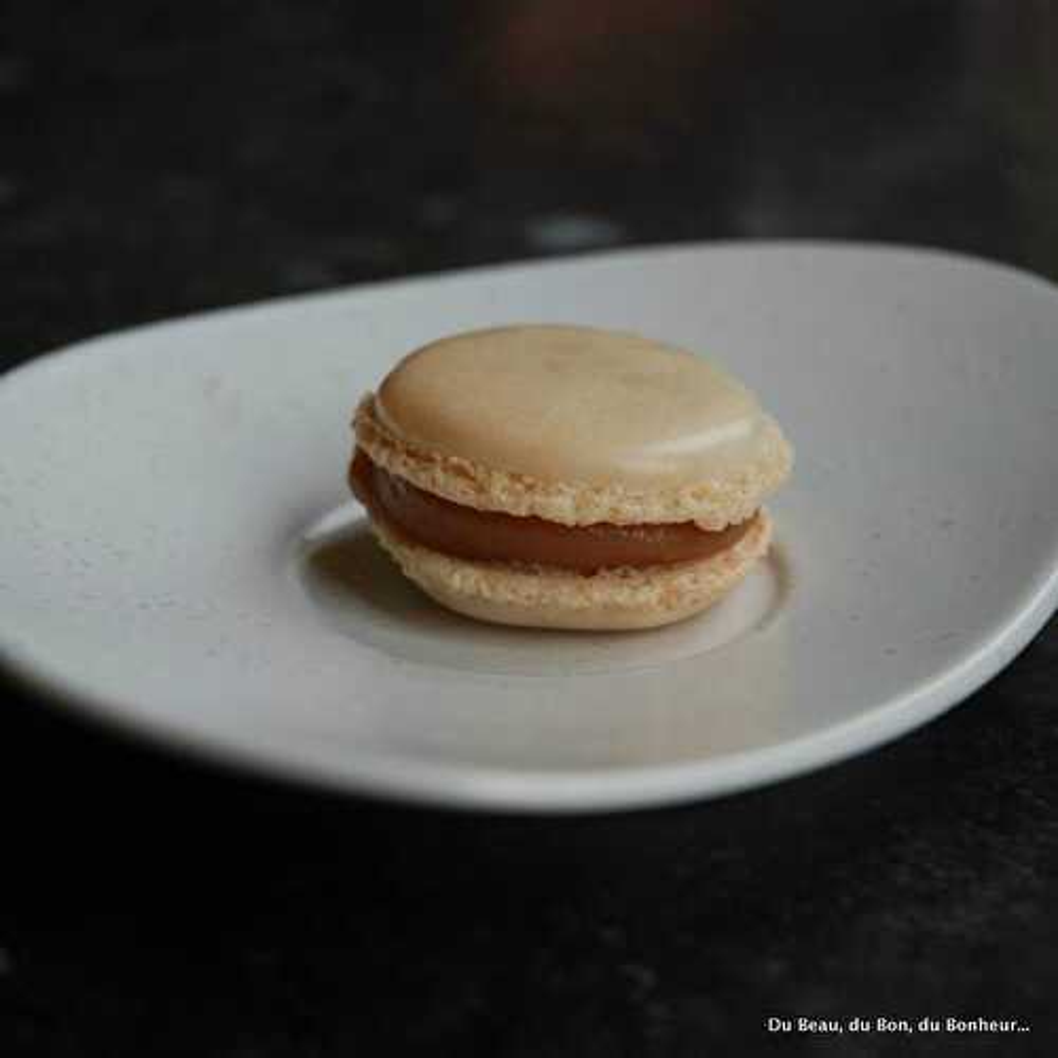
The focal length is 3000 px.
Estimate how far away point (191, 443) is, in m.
0.34
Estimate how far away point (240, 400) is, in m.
0.35
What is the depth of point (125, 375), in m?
0.34
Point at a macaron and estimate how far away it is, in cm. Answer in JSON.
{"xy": [566, 475], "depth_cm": 30.0}
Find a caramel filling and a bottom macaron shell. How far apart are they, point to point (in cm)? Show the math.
Caramel filling: pixel (527, 530), depth ≈ 30.3 cm
Bottom macaron shell: pixel (576, 591), depth ≈ 30.5 cm
Gap across the image ≈ 0.8 cm
Depth gap = 30.5 - 30.3 = 0.2 cm
Straight-line distance = sqrt(gap across the image^2 + depth gap^2) = sqrt(0.8^2 + 0.2^2) = 0.8 cm
